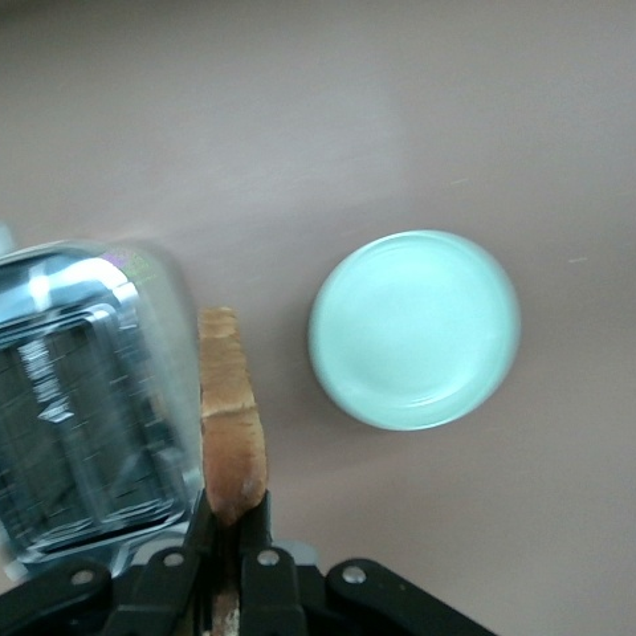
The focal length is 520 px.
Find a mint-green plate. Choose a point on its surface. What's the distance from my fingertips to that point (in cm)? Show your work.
Where the fingertips would meet: pixel (233, 517), depth ≈ 16.4 cm
Mint-green plate: pixel (415, 325), depth ≈ 51.7 cm
Ahead = object depth - fingertip depth = 51.7 - 16.4 = 35.3 cm
Right of the fingertips ≈ 16.1 cm
Down from the fingertips ≈ -6.1 cm
Distance = sqrt(ahead^2 + right^2 + down^2) = sqrt(35.3^2 + 16.1^2 + (-6.1)^2) = 39.3 cm
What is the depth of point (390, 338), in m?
0.519
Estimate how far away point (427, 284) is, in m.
0.509
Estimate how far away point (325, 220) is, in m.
0.508
